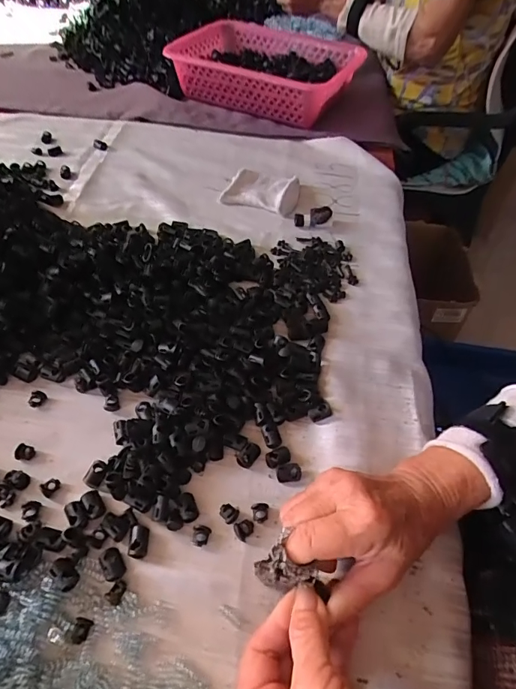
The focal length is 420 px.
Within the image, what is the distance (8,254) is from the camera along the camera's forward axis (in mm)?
413

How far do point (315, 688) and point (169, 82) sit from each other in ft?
2.65

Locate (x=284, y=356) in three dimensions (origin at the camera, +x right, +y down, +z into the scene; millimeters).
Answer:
(25, 11, 395)

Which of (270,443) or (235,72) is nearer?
(270,443)

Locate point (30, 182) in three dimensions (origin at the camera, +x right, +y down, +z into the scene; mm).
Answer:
(-301, -215, 558)

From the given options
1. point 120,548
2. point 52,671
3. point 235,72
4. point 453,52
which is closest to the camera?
point 52,671

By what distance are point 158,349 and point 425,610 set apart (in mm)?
293

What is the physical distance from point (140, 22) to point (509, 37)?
648mm

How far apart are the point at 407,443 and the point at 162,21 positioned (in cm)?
91.7

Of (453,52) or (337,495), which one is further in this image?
(453,52)

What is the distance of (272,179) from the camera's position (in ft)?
1.82

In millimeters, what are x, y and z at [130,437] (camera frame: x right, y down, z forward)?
(-103, 75, 341)

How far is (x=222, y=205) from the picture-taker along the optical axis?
1.791ft

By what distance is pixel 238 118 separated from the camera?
64.6 centimetres

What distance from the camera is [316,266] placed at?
1.542ft

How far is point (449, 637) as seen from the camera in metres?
0.27

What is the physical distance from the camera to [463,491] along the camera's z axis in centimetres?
28.7

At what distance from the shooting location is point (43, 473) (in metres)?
0.33

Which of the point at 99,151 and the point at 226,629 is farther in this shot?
the point at 99,151

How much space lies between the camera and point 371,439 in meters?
0.36

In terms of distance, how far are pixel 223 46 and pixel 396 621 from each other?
83.5cm

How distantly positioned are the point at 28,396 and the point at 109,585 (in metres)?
0.18

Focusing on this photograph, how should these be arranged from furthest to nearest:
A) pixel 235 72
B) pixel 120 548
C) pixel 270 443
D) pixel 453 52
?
pixel 235 72 > pixel 453 52 > pixel 270 443 > pixel 120 548
